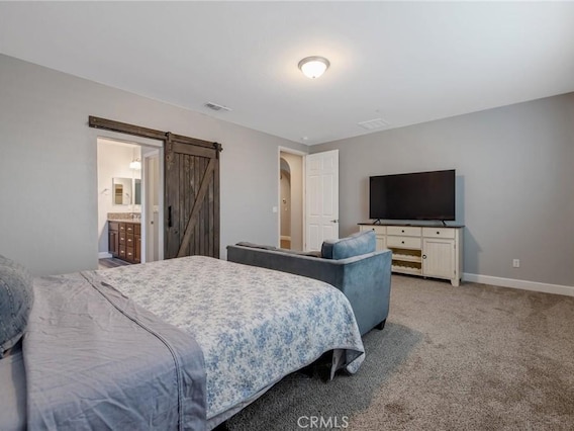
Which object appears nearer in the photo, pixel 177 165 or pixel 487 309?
pixel 487 309

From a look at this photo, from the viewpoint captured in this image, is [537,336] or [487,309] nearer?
[537,336]

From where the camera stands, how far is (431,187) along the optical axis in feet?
14.1

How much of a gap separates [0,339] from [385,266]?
7.81 feet

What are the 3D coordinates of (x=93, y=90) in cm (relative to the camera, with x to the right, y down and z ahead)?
(-218, -141, 329)

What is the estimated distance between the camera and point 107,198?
6.45 meters

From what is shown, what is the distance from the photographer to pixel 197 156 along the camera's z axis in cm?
422

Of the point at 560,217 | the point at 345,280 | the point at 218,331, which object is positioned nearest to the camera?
the point at 218,331

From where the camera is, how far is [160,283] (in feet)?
6.03

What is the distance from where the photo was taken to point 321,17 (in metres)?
2.14

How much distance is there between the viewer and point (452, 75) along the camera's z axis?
295cm

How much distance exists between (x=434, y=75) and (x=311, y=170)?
323 centimetres

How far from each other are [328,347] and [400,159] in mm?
4071

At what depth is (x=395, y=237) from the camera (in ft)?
14.7

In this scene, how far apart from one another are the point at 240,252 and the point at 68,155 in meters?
2.16

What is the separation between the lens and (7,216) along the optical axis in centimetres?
279

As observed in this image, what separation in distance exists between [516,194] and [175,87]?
469cm

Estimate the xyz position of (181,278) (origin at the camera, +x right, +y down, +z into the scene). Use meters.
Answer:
(-0.72, 0.43, 1.95)

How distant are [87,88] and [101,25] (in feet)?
3.89

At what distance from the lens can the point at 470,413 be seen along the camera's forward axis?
4.78 feet

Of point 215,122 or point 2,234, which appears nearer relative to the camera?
point 2,234

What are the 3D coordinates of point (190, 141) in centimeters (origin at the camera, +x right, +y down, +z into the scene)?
(-139, -107, 413)

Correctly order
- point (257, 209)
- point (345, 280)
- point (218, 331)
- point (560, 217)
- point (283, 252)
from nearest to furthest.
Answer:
point (218, 331) < point (345, 280) < point (283, 252) < point (560, 217) < point (257, 209)
